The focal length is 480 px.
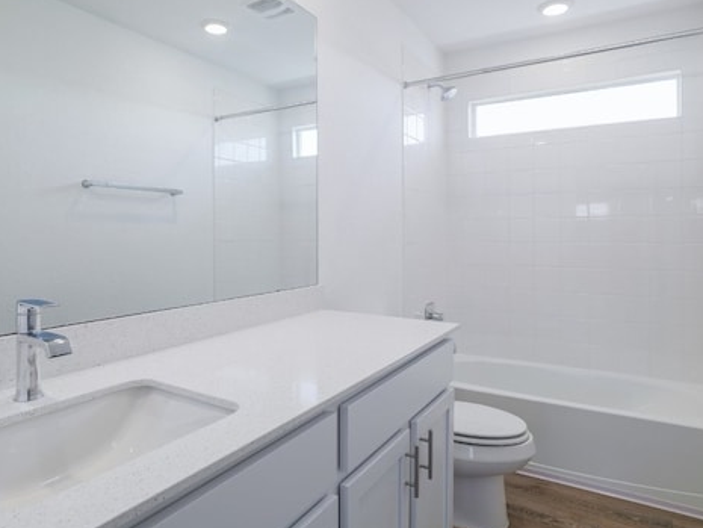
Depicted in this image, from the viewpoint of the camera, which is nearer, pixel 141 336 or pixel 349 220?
pixel 141 336

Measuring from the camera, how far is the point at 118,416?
3.25 ft

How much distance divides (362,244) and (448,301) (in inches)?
51.9

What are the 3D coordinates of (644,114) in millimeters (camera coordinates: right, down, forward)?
(1700, -872, 2814)

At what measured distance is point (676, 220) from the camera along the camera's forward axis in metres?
2.76

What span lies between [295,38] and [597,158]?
6.78ft

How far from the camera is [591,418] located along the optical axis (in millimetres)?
2297

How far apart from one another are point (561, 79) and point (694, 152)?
85 centimetres

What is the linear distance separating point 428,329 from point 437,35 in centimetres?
224

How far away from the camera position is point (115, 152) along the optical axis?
118cm

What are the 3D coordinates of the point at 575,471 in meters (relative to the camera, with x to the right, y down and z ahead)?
(1.07, 0.99, 2.35)

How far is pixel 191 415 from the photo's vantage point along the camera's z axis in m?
0.94

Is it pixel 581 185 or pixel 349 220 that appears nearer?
pixel 349 220

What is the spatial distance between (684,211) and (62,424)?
3.10m

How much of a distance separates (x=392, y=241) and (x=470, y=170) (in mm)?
1074

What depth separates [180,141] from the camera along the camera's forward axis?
136cm

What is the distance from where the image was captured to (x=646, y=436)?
7.22ft

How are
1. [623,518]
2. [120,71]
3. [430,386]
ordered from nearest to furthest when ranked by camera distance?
[120,71], [430,386], [623,518]

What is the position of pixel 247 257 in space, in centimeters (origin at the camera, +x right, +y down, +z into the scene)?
(-36, -2, 163)

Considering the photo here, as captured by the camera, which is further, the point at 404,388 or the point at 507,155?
the point at 507,155

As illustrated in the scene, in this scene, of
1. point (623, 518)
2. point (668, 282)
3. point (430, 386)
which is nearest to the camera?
point (430, 386)

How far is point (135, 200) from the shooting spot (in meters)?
1.24

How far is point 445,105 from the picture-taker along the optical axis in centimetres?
332
